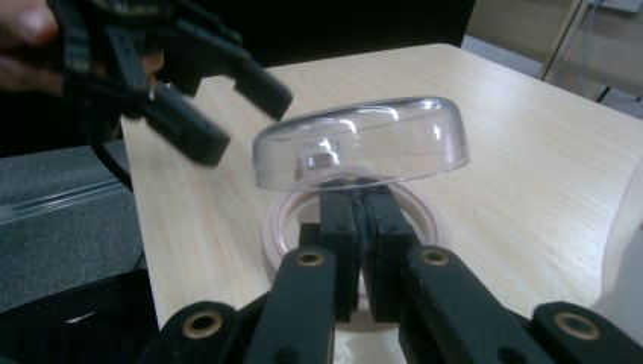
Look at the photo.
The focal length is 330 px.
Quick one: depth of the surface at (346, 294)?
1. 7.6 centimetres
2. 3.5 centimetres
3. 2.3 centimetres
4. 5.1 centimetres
1.
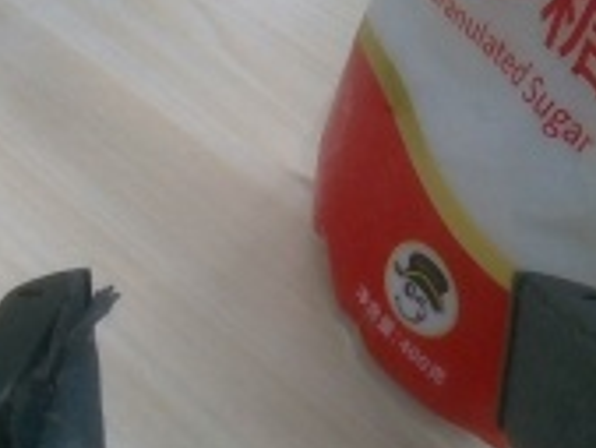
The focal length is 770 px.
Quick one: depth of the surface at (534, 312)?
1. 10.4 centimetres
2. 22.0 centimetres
1.
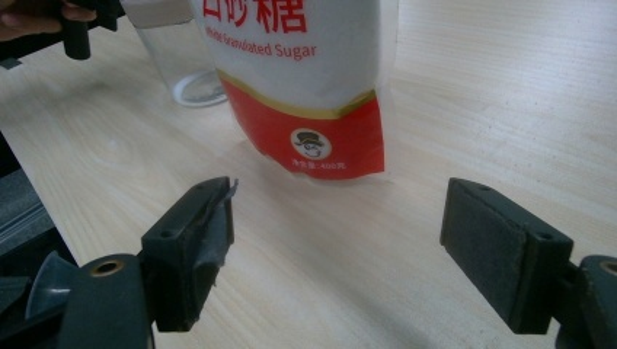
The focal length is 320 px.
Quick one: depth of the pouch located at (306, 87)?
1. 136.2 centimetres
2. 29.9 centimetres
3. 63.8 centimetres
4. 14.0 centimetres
4.
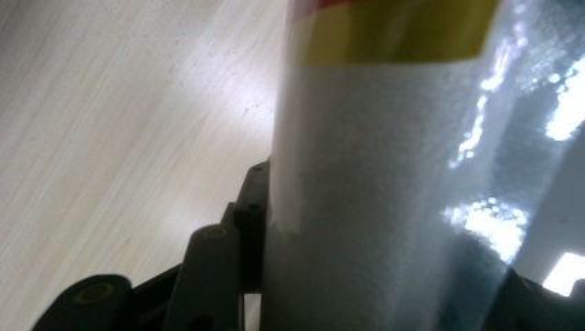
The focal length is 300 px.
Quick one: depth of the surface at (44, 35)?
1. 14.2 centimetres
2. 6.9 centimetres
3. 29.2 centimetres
1.
